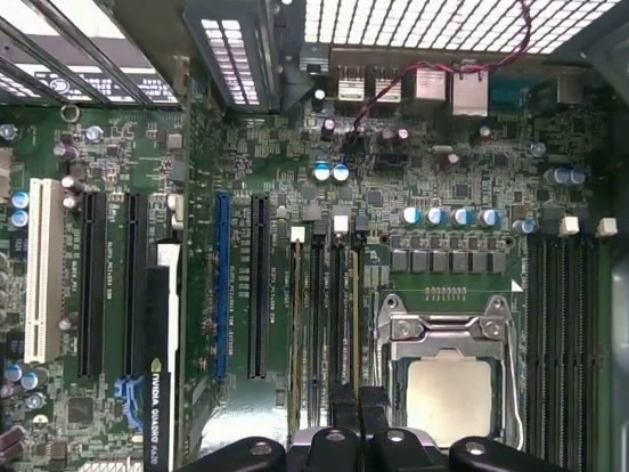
Compute the depth of the silver-topped processor at column 449, row 400 in camera coordinates. Reply in plain English.

Approximately 8.8 in.

need distance the surface at column 88, row 204 to the silver-topped processor at column 449, row 400
Reply in plain English.

Around 7.9 in, point to point.

What's the depth of the surface at column 513, row 95 in this frame? Reply in plain English.

I'd estimate 9.1 in.

Roughly how far is the surface at column 313, row 374 from the surface at column 107, row 413 in the actual scene? Reply in plain English.

Somewhere around 4.1 in.

distance from camera to the surface at column 100, row 110? Reply in plain English.

The camera is 9.0 in from the surface at column 100, row 110.

